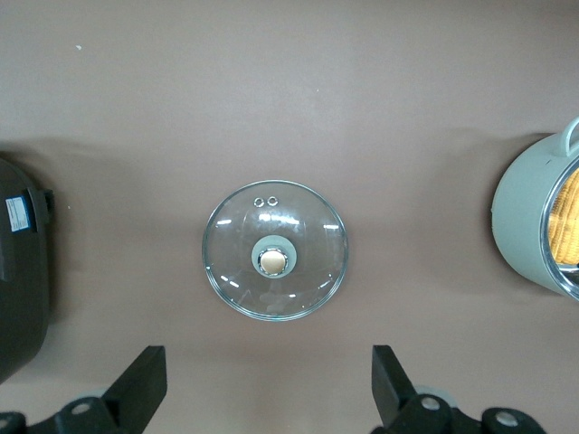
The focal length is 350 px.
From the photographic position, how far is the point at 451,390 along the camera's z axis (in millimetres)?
635

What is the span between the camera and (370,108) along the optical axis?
0.541 meters

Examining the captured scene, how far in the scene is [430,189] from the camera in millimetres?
565

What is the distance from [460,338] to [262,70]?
0.561 metres

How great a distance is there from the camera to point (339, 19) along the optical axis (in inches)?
20.29

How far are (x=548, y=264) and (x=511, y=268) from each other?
14.1cm

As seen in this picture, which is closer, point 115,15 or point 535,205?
point 535,205

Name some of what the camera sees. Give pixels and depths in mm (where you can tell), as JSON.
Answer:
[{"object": "corn", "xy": [568, 221]}, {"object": "lid", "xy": [276, 250], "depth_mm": 543}]

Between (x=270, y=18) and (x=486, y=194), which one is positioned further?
(x=486, y=194)

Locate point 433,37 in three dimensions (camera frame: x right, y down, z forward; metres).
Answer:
(0.212, -0.275, 0.520)

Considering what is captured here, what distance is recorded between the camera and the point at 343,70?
530 mm

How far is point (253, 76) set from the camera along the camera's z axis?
1.743 ft

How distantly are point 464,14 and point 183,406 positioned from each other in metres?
0.804

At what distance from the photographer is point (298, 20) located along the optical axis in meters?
0.516

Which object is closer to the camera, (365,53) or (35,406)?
(365,53)

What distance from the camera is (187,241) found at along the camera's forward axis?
0.582 m

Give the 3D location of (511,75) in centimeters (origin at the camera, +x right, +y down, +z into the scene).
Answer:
(33.5, -22.3, 53.1)

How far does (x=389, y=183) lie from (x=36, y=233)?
1.785 feet
